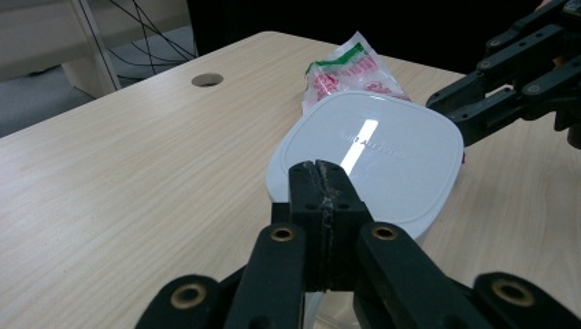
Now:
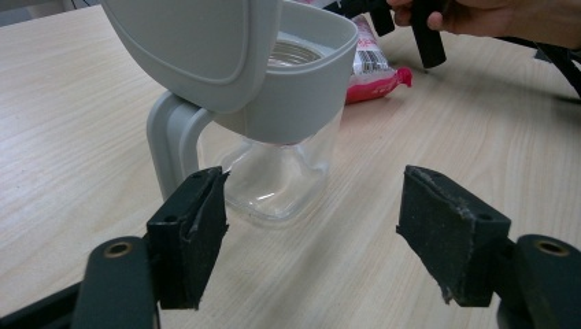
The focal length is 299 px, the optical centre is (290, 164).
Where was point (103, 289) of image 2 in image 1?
on the gripper
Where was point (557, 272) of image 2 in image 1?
on the gripper
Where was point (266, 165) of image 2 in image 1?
hidden
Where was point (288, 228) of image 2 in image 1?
out of view
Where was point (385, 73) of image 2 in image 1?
hidden
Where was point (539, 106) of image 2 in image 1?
out of view
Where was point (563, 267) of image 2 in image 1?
on the gripper
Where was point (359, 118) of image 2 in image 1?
hidden
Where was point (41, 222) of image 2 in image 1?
out of view
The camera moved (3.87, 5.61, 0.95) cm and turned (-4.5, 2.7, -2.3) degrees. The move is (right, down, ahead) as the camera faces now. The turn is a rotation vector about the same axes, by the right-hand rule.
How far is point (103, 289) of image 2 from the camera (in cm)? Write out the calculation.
Same point in image 1: it moves with the camera, so can't triangulate
Depth ≈ 5.4 cm
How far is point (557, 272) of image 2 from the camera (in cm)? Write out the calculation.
Same point in image 1: it moves with the camera, so can't triangulate
Depth ≈ 5.5 cm
